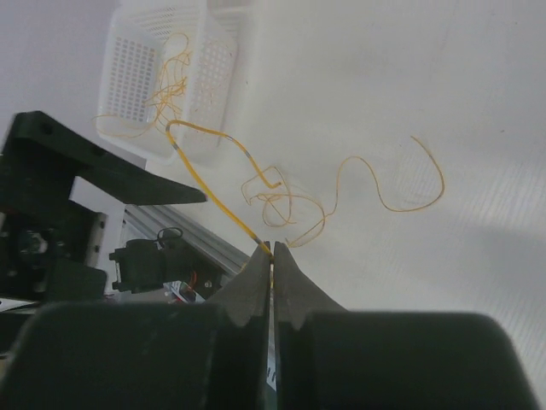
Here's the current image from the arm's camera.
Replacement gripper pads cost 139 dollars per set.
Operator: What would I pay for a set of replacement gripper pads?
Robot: 139 dollars
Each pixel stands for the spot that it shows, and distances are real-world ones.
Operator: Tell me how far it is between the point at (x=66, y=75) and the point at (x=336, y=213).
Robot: roughly 62.6 centimetres
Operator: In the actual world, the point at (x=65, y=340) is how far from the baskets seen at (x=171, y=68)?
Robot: roughly 77.3 centimetres
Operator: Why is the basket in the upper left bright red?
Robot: It's white, not red.
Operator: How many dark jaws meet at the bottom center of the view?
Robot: Two dark jaws meet there.
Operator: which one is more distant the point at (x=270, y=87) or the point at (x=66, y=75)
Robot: the point at (x=66, y=75)
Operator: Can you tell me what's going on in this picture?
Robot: A dark gripper holds a thin yellow-orange strand above a pale surface, with more of the strand lying loose and some in a white perforated basket.
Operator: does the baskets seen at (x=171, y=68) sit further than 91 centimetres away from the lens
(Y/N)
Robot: N
